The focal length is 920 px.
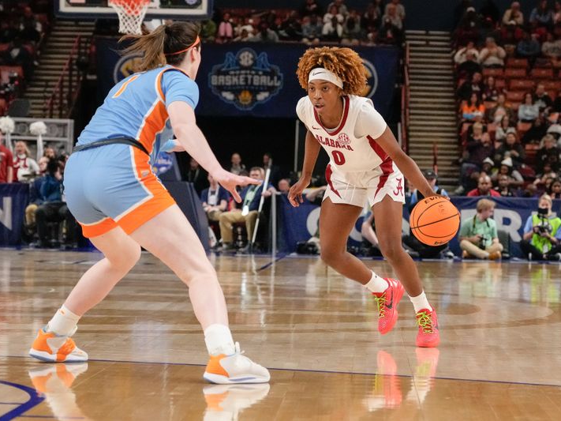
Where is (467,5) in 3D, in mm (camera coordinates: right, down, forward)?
(5153, -5631, 25304)

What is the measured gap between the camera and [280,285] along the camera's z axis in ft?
32.9

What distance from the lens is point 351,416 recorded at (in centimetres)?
386

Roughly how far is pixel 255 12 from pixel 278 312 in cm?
1985

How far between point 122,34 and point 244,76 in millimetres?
3093

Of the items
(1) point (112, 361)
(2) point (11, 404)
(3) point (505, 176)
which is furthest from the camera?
(3) point (505, 176)

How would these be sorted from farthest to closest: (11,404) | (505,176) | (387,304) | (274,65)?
1. (274,65)
2. (505,176)
3. (387,304)
4. (11,404)

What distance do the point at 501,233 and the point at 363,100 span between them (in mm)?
10921

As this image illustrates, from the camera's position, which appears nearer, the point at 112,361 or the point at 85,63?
the point at 112,361

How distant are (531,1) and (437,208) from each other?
73.2 ft

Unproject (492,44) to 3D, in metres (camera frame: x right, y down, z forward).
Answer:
(5.45, -4.26, 23.60)

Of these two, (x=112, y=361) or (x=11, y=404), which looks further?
(x=112, y=361)

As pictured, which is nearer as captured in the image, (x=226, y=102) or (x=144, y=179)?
(x=144, y=179)

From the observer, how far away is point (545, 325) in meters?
7.07

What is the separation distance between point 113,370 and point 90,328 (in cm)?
162

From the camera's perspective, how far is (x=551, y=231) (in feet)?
51.9

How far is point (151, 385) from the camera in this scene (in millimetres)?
4441

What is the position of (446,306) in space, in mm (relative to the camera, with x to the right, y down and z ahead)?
(1487, 860, 8199)

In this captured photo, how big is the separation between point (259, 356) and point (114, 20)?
20.9 metres

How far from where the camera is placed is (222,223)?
16790 millimetres

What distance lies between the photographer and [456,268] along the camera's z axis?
13.5 meters

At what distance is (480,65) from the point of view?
77.4 ft

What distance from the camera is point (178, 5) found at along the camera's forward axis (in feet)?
46.8
